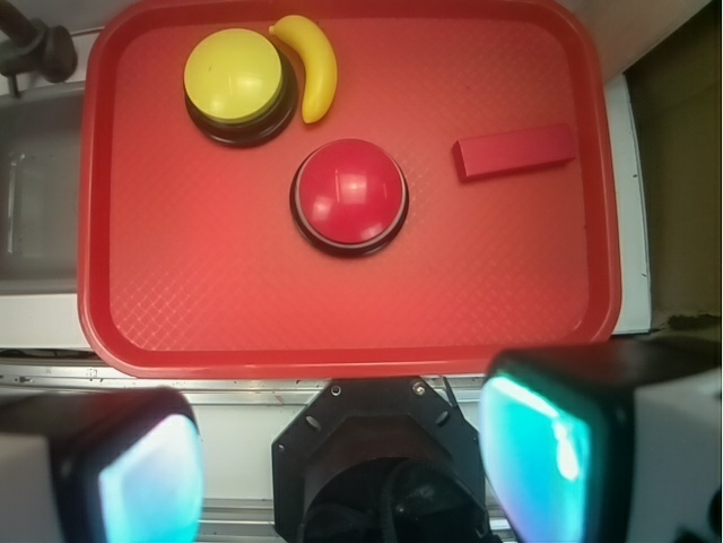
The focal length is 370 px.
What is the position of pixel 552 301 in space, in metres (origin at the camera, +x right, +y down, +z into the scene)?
(0.170, 0.020, 0.297)

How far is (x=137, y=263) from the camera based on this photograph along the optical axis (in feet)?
0.966

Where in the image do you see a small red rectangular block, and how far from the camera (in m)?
(515, 152), 0.291 m

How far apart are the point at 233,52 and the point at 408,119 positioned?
5.66 inches

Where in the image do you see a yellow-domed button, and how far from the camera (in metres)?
[237, 84], 0.267 metres

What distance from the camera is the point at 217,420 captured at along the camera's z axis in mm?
306

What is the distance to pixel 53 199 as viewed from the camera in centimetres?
31.1

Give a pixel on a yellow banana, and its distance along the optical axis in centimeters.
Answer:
(313, 62), 28.4 centimeters

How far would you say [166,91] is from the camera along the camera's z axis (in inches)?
11.87

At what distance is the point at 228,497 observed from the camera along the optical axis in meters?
0.304

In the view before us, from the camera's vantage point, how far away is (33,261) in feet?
1.016

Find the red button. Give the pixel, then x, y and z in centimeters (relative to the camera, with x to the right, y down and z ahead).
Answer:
(350, 196), at (0.5, -5.7, 26.6)

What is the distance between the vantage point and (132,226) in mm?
295

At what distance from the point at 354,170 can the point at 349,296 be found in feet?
0.318

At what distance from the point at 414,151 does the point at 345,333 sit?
15.7 cm

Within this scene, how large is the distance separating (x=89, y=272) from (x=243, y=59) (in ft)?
0.653

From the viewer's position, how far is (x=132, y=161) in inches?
11.71

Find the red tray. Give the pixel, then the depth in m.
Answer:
(226, 272), 0.296 m

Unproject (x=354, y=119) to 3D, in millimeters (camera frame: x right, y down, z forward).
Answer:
(9, -128, 301)
